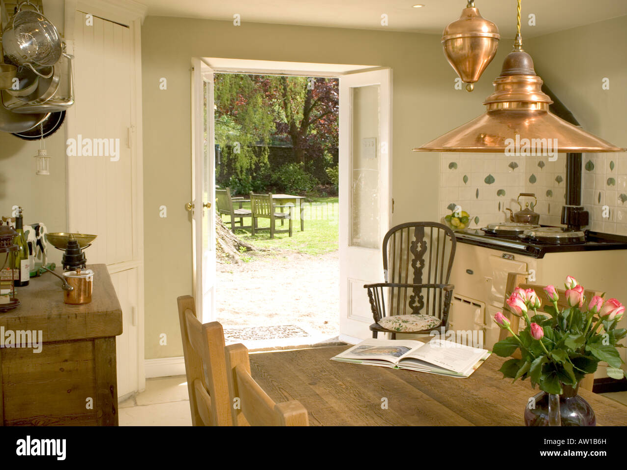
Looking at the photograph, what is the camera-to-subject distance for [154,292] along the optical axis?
4.48 meters

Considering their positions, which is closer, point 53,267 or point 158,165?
point 53,267

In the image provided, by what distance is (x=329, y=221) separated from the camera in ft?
36.3

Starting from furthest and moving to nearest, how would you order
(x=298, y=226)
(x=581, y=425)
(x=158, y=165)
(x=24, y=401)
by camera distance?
(x=298, y=226)
(x=158, y=165)
(x=24, y=401)
(x=581, y=425)

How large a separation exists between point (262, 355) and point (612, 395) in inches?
112

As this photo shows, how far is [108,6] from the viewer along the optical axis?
3812mm

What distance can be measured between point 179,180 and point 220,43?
1.02m

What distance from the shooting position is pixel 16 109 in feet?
9.32

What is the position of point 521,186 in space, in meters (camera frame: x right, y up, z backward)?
(1.74, 0.40, -5.32)

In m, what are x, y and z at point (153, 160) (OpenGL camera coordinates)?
(-1.11, 0.52, -4.41)

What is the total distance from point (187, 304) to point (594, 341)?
3.76 feet

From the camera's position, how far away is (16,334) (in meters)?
2.08

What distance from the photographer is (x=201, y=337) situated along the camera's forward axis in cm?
164

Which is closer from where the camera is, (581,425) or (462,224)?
(581,425)

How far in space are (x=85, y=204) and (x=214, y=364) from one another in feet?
7.88

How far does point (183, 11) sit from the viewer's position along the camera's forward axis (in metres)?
4.20

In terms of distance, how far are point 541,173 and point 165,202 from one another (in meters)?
2.96

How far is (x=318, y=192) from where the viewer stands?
1116 cm

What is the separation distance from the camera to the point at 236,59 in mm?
4549

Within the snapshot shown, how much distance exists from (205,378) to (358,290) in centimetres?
330

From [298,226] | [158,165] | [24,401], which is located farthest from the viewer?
[298,226]

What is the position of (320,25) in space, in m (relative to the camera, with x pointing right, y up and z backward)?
(0.05, 1.54, -4.66)

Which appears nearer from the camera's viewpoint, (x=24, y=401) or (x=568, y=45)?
(x=24, y=401)
